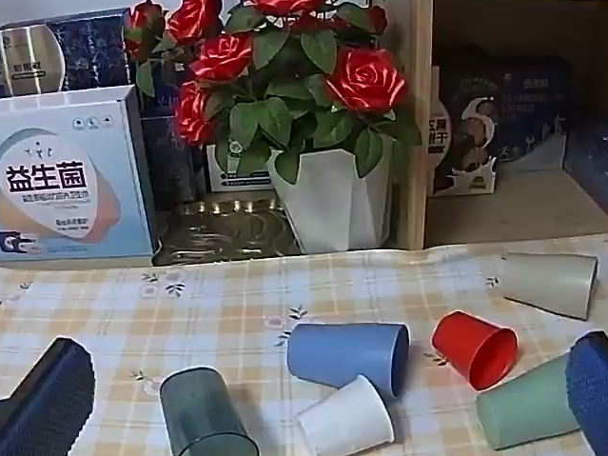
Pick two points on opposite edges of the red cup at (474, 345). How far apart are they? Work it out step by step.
Real size ≈ 5.9 cm
Edge pixels: (453, 369), (495, 324)
Size in pixels = sqrt((495 - 453)^2 + (369 - 324)^2) = 62 px
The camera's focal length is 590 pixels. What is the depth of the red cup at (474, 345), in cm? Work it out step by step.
Distance = focal length * real size / size in pixels = 590 * 5.9 / 62 = 56.1 cm
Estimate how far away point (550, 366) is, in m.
0.477
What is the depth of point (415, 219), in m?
0.726
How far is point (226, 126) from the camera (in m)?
0.646
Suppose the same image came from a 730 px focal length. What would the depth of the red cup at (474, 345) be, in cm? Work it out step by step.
Distance = focal length * real size / size in pixels = 730 * 5.9 / 62 = 69.5 cm
